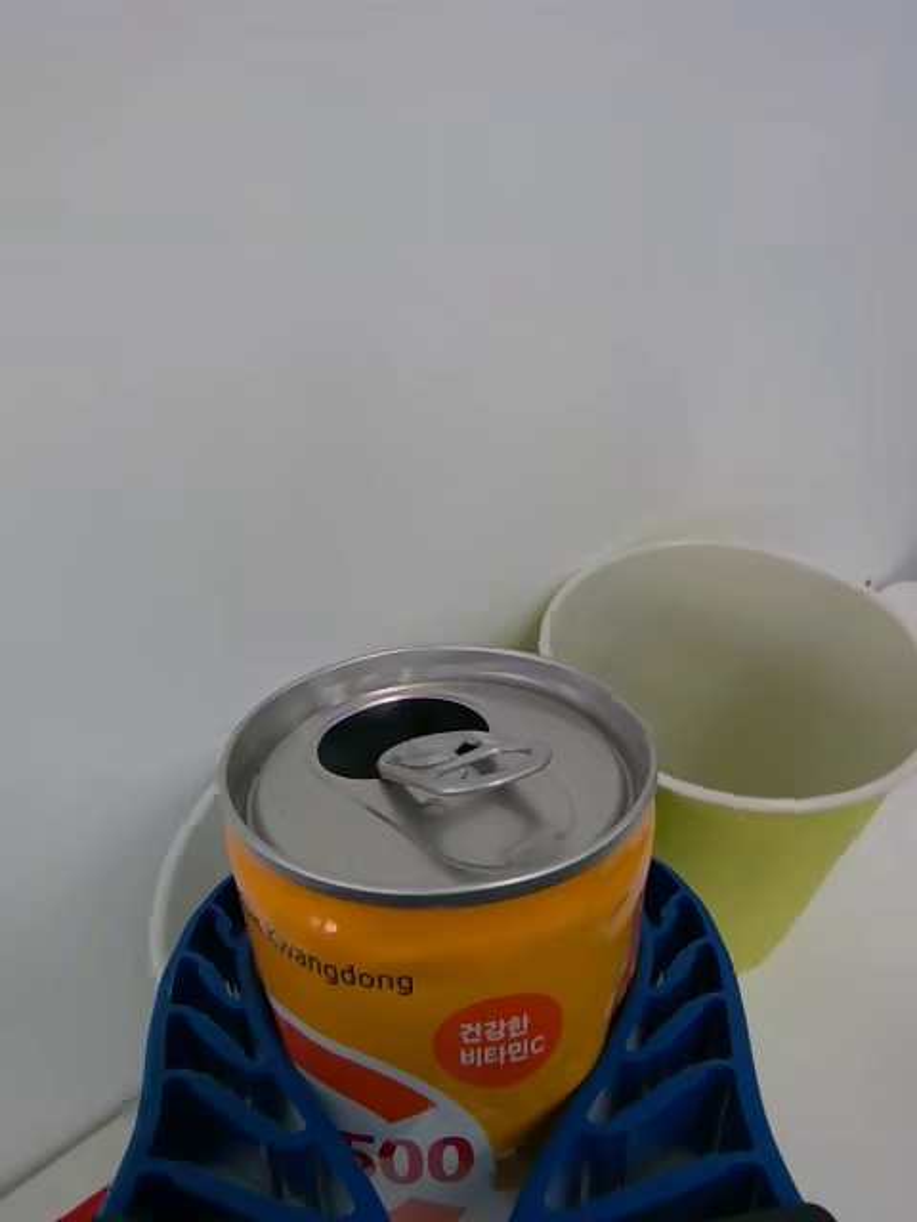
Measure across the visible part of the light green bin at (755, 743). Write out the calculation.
Physical span ~ 20.3 cm
Edges: (648, 544), (852, 842)
Apparent span = sqrt((852 - 648)**2 + (842 - 544)**2) = 361 px
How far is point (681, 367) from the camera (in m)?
0.43
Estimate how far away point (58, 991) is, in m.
0.38
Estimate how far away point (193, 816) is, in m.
0.34
